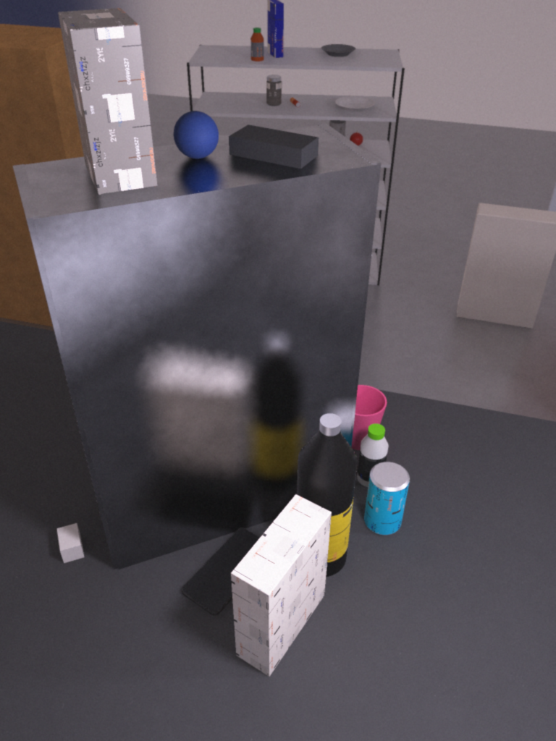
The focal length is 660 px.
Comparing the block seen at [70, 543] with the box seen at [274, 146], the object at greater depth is the block.
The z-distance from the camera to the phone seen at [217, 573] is 1087 mm.
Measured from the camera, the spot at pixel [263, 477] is 1105 mm away.
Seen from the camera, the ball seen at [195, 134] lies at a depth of 806 mm.
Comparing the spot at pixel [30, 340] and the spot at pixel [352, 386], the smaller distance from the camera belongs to the spot at pixel [352, 386].
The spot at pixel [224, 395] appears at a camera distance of 963 mm.
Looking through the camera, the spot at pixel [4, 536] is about 1152 mm away.
